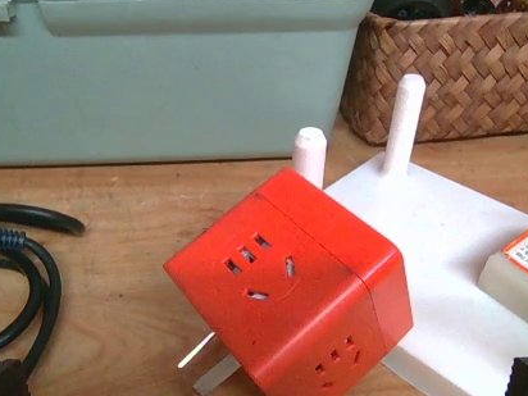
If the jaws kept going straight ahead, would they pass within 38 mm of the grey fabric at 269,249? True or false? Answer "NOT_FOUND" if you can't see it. NOT_FOUND
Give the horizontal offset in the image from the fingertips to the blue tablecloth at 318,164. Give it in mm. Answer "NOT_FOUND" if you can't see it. NOT_FOUND
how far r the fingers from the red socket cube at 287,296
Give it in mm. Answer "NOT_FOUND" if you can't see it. 56
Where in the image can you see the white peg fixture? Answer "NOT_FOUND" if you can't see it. 446,227
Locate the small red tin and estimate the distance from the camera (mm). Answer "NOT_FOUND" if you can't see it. NOT_FOUND
